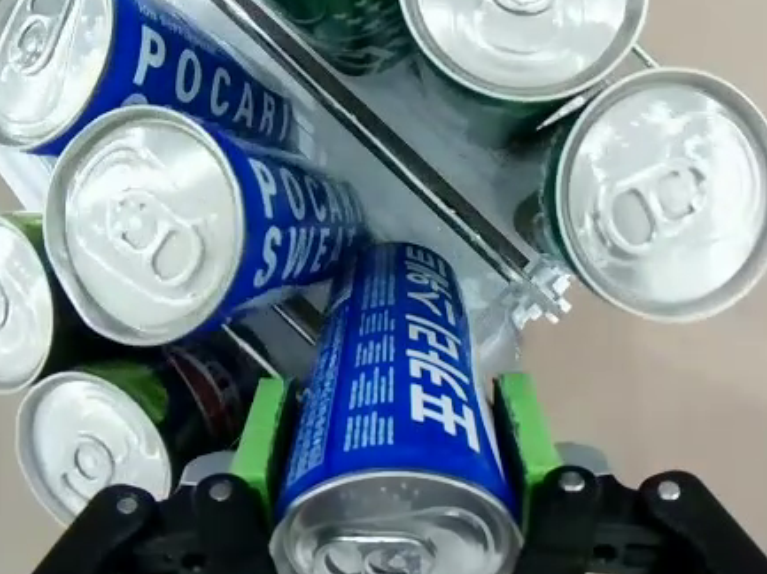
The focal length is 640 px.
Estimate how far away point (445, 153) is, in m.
0.261
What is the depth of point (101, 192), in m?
0.111
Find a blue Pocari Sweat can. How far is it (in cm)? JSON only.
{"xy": [395, 399], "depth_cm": 11.9}
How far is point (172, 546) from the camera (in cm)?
9.5
